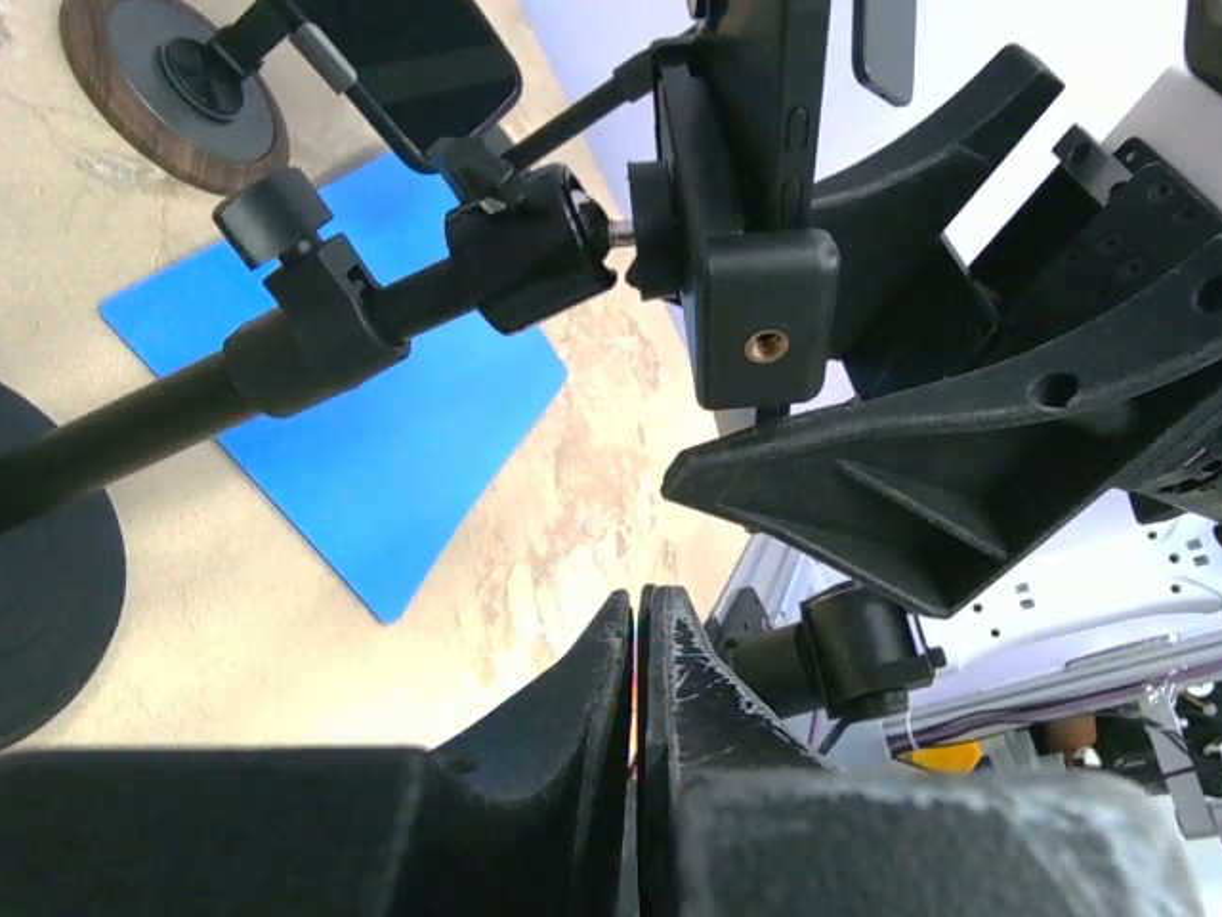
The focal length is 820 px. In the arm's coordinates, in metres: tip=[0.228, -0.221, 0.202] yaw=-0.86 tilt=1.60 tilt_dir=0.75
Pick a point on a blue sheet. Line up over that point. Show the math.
Blue sheet: at (377, 467)
Where the gripper would land: (65, 828)
Gap right in the image ~ 0.043 m
Gap up in the image ~ 0.173 m
Image right, in the arm's axes = (cos(yaw), sin(yaw)) = (cos(-0.86), sin(-0.86)) = (0.652, -0.758)
Image up, in the arm's axes = (-sin(yaw), cos(yaw)) = (0.758, 0.652)
Move = gap right * image right + gap up * image up = 0.043 * (0.652, -0.758) + 0.173 * (0.758, 0.652) = (0.159, 0.080) m
Goal = tip + move = (0.228, -0.221) + (0.159, 0.080) = (0.387, -0.141) m
Distance to move = sqrt(0.159**2 + 0.080**2) = 0.178 m
Lined up already (within 0.02 m)? 0.178 >= 0.02, so no
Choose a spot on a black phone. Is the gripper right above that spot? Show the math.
Black phone: at (422, 46)
Where the gripper would land: (65, 828)
Gap right in the image ~ -0.063 m (as if seen from straight overhead; perspective puts the point's pixel right of the landing spot)
Gap up in the image ~ 0.276 m
Image right, in the arm's axes = (cos(yaw), sin(yaw)) = (cos(-0.86), sin(-0.86)) = (0.652, -0.758)
Image up, in the arm's axes = (-sin(yaw), cos(yaw)) = (0.758, 0.652)
Move = gap right * image right + gap up * image up = -0.063 * (0.652, -0.758) + 0.276 * (0.758, 0.652) = (0.168, 0.228) m
Goal = tip + move = (0.228, -0.221) + (0.168, 0.228) = (0.396, 0.007) m
Distance to move = sqrt(0.168**2 + 0.228**2) = 0.283 m
Lined up (within 0.02 m)? 0.283 >= 0.02, so no
